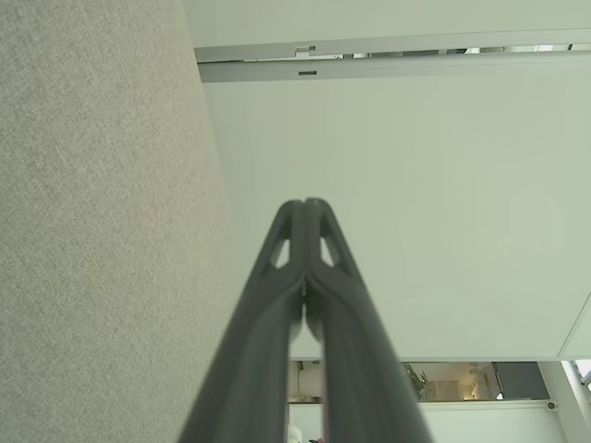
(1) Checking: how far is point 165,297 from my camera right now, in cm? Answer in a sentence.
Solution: Measured from the camera, point 165,297 is 36.5 cm away.
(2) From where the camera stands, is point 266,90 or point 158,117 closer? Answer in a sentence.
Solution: Between point 266,90 and point 158,117, the one closer to the camera is point 158,117.
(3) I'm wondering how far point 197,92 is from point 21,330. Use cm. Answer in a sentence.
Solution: The direct distance between point 21,330 and point 197,92 works out to 33.4 cm.
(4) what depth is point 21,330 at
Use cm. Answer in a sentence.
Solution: The distance from the camera to point 21,330 is 21.1 cm.
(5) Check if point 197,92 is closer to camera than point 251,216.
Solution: Yes.
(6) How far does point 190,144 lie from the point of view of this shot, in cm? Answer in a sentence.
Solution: The camera sees point 190,144 at a depth of 42.8 cm.
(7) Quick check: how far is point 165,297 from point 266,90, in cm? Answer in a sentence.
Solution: A string stretched from point 165,297 to point 266,90 would measure 57.3 cm.
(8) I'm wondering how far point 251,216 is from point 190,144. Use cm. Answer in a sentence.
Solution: The distance separating point 190,144 and point 251,216 is roughly 64.8 cm.
